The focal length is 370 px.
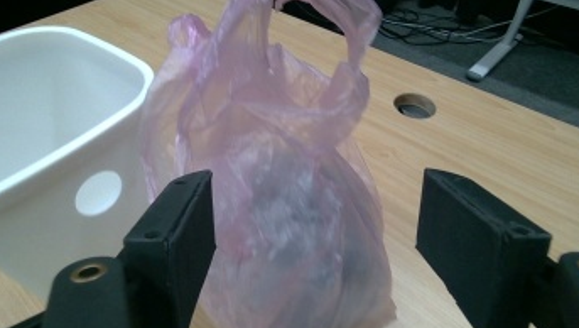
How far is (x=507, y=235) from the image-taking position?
0.229ft

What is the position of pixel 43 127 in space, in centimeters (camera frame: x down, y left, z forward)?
(-2.6, 17.4, 25.6)

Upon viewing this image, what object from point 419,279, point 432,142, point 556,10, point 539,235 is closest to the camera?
point 539,235

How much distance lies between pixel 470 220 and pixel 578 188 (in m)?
0.367

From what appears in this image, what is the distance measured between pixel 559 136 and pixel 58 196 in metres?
0.475

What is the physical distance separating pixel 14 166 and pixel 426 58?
1.736 meters

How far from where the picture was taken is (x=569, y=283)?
61 millimetres

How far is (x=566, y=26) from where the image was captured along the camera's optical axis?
68.80 inches

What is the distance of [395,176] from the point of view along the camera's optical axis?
36.0 cm

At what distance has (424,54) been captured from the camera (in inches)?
67.86

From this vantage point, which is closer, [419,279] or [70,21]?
[419,279]

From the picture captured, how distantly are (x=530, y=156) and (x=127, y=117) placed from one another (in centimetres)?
39.2

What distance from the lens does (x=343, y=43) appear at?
1.758 feet

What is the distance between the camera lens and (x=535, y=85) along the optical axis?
157.3 cm

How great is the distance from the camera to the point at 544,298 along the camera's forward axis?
0.067m

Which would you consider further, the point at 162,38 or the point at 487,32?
the point at 487,32

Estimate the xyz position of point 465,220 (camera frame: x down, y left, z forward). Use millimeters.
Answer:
(13, -39, 82)
